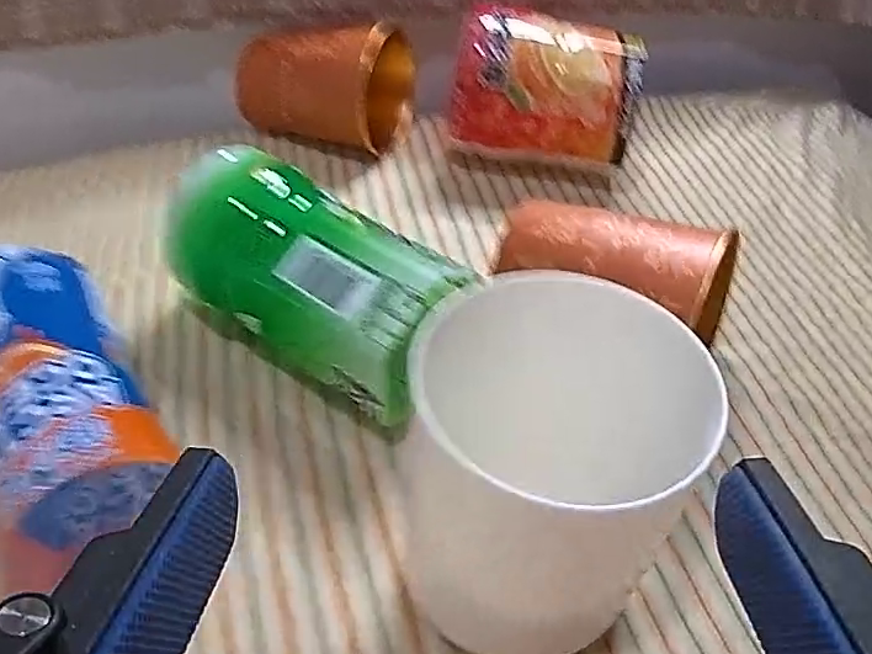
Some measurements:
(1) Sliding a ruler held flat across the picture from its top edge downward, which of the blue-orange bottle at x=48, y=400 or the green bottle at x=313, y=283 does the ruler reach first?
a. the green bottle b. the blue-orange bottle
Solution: a
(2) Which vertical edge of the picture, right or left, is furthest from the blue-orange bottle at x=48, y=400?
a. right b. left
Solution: a
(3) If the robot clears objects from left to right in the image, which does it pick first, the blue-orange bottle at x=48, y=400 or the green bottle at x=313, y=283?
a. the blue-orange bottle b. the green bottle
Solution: a
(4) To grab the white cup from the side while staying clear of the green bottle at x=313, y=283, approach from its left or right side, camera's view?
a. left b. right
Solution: b
